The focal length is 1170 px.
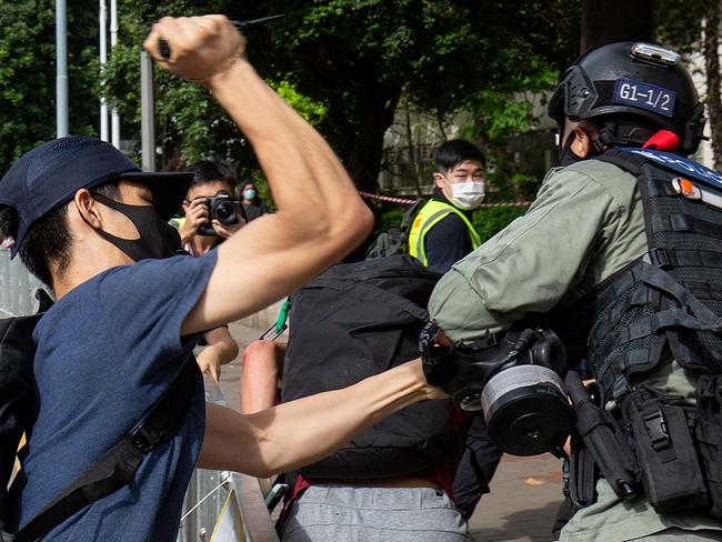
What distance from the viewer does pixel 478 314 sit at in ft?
8.68

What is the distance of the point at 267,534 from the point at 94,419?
0.66 meters

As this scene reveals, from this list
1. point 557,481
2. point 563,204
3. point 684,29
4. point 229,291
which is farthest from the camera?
point 684,29

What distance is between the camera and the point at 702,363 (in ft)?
8.33

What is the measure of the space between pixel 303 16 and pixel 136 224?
16.7 metres

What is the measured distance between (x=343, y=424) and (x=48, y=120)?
1458 inches

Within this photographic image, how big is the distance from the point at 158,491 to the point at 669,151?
153 centimetres

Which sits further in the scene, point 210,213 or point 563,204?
point 210,213

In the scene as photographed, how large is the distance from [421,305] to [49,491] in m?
1.34

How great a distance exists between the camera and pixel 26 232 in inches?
96.0

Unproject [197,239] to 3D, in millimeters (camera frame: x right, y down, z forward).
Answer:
(-801, -155, 5738)

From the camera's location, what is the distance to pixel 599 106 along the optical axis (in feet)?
9.68

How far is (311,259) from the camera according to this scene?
7.04 feet

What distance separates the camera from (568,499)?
9.41 ft

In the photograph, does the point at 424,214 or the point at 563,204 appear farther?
the point at 424,214

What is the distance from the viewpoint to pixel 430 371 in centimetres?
280

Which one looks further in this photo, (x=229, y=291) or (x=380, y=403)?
(x=380, y=403)

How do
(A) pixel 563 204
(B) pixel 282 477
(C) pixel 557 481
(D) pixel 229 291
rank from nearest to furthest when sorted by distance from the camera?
1. (D) pixel 229 291
2. (A) pixel 563 204
3. (B) pixel 282 477
4. (C) pixel 557 481

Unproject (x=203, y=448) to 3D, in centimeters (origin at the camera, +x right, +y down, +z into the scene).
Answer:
(-36, 41, 270)

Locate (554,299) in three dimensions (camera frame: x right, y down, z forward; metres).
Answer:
(0.43, 0.06, 2.60)

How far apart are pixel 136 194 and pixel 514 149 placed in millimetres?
24066

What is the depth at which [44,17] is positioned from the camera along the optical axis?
3716 cm

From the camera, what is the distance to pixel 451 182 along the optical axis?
6371 mm
